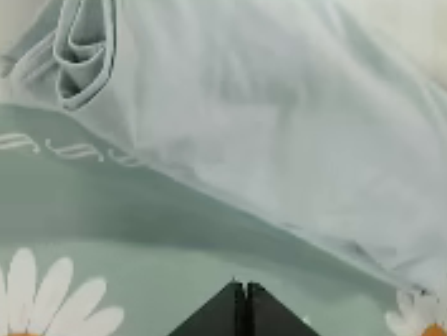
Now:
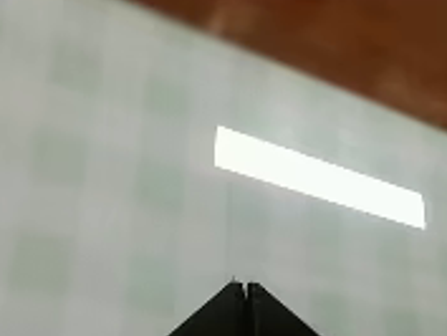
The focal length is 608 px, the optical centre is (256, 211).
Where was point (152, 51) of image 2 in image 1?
out of view
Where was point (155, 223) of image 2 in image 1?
out of view
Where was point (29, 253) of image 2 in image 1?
out of view
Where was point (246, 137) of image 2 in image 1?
out of view
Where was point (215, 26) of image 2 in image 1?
out of view
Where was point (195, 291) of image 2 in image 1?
out of view
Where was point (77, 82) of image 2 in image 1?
out of view
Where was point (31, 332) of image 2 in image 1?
out of view
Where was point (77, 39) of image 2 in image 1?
out of view
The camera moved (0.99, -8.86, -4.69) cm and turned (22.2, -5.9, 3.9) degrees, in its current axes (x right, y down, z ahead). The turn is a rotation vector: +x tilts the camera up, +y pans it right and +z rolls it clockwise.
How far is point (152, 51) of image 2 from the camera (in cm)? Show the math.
In image 1: out of view, so can't triangulate
Estimated depth ~ 51.8 cm
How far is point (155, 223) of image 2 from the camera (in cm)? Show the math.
In image 1: out of view, so can't triangulate
Estimated depth ~ 44.9 cm
